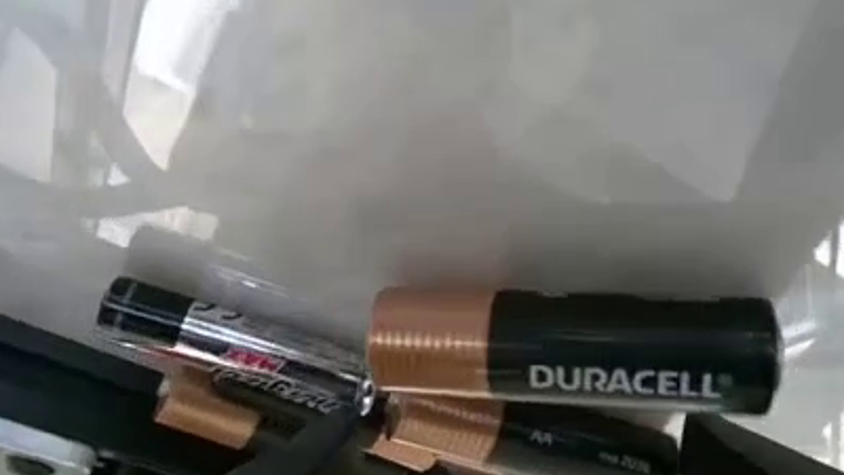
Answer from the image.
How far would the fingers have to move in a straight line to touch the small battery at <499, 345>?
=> About 2.7 centimeters.
